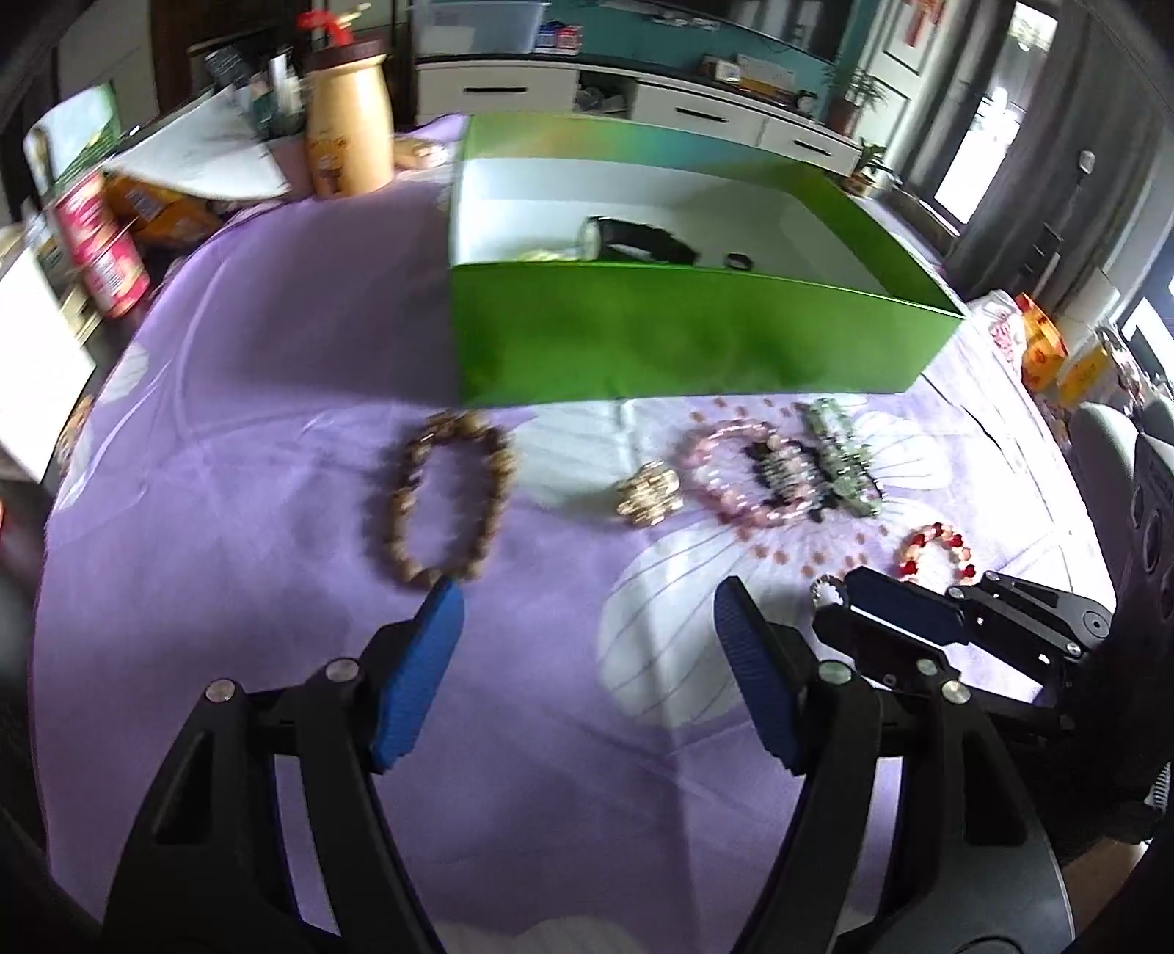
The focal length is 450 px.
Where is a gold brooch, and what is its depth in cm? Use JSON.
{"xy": [648, 494], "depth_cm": 16.5}
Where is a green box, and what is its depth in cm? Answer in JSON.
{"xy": [661, 346], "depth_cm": 17.5}
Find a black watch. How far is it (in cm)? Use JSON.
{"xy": [639, 243], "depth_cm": 26.7}
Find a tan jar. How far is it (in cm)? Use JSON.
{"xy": [349, 125], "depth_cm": 23.6}
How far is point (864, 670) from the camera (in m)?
0.118
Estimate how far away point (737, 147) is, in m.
0.273
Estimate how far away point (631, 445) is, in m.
0.190
